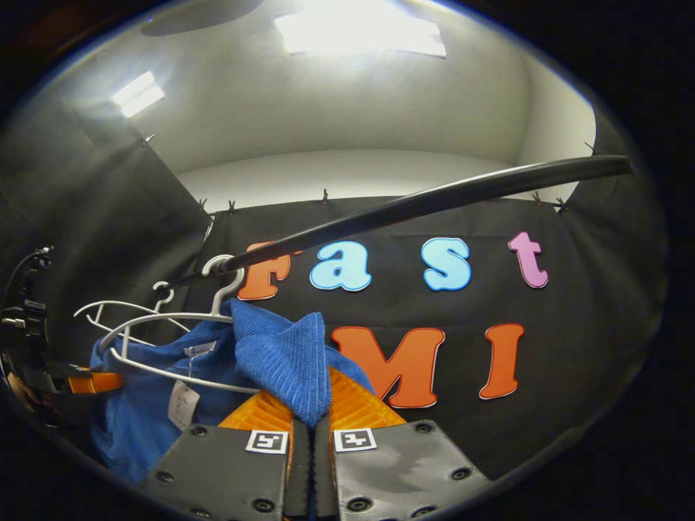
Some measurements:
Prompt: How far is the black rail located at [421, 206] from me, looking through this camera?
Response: The black rail located at [421, 206] sits about 16.5 centimetres away.

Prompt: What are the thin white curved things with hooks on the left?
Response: Clothes hangers.

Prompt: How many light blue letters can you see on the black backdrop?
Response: There are two light blue letters.

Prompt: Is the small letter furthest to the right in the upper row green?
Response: No, it's pink.

